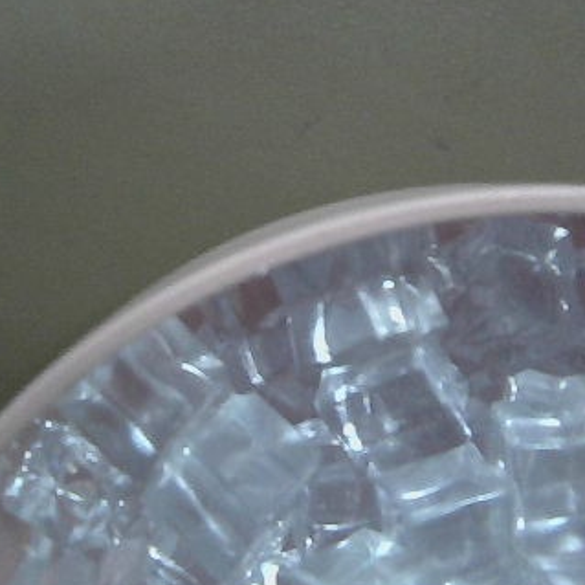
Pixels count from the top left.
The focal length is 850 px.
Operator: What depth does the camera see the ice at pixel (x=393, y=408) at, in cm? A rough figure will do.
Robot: Looking through the camera, the ice at pixel (x=393, y=408) is about 17 centimeters away.
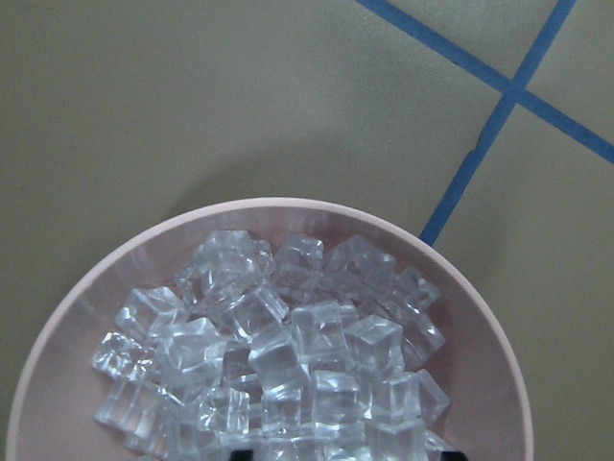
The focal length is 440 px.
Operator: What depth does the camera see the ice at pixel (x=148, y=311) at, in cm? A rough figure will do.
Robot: Looking through the camera, the ice at pixel (x=148, y=311) is about 20 centimeters away.
